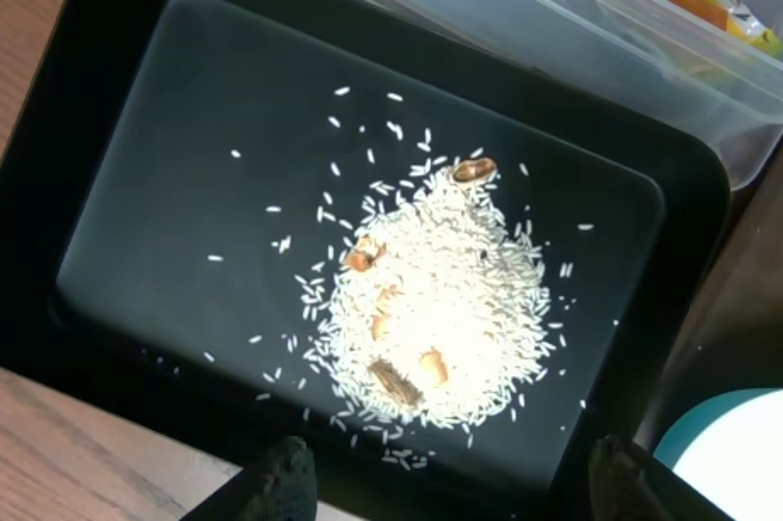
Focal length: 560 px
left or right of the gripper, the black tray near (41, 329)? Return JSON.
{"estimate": "left"}
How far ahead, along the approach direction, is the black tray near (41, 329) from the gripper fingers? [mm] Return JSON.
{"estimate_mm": 139}
